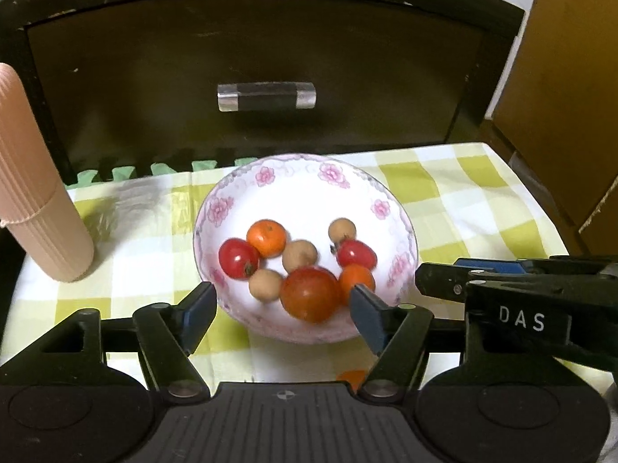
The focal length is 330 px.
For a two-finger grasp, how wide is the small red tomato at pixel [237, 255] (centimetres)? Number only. 3.2
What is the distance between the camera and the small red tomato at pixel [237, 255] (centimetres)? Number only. 24.5
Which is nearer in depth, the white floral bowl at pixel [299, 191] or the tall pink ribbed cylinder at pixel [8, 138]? tall pink ribbed cylinder
